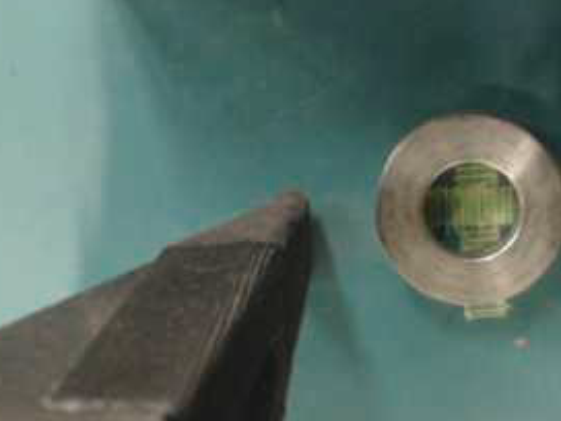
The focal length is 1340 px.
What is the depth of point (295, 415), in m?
0.174
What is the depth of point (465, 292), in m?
0.167
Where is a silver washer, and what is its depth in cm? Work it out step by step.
Location: (475, 283)
Edge pixels: (441, 300), (501, 120)
Span in the image = √((501 − 441)² + (300 − 120)²) = 190 px
True span ≈ 2.4 cm
Distance = focal length × true span ÷ span in the image = 1340 × 2.4 ÷ 190 = 16.9 cm
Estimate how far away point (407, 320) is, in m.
0.172
